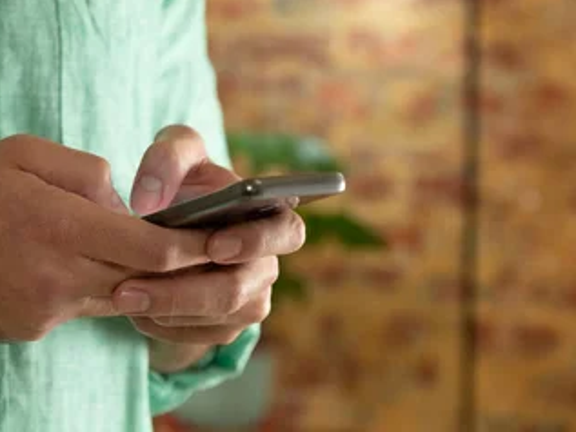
Query: How far does the camera sit from the smartphone?
[A] 0.519 m
[B] 0.979 m
Result: [B]
